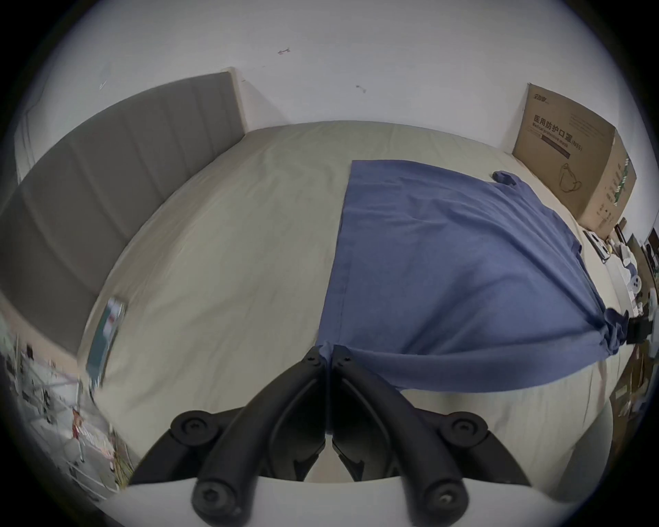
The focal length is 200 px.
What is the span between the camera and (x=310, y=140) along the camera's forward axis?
1.814 ft

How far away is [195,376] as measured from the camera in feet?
0.494

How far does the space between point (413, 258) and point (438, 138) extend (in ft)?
2.345

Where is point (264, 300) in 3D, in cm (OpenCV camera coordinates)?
(-7.3, 4.1, 20.8)

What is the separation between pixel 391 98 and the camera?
65.3cm

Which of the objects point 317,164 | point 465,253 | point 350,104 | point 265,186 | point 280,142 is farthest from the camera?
point 350,104

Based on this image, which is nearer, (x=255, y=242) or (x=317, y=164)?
(x=255, y=242)

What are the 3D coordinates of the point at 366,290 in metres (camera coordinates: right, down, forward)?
(0.039, 0.028, 0.208)

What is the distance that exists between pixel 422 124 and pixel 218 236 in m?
0.995

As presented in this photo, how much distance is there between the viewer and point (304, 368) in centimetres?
8.1

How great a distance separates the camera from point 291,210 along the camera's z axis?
307 millimetres

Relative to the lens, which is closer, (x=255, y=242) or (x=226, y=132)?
(x=255, y=242)

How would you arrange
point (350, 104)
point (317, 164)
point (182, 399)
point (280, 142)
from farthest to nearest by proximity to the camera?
1. point (350, 104)
2. point (280, 142)
3. point (317, 164)
4. point (182, 399)

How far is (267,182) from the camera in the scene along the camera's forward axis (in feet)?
1.235

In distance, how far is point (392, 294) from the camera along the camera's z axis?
20.2 centimetres

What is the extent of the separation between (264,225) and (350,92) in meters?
0.835

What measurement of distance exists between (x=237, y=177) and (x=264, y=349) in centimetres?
41.5

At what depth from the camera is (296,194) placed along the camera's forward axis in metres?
0.337

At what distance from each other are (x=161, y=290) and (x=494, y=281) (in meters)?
0.467

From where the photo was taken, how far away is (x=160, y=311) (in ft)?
0.649

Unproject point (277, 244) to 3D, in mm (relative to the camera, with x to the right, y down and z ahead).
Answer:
(-72, -27, 260)

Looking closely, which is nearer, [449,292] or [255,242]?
[449,292]

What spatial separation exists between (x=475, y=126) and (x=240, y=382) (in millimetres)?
1272
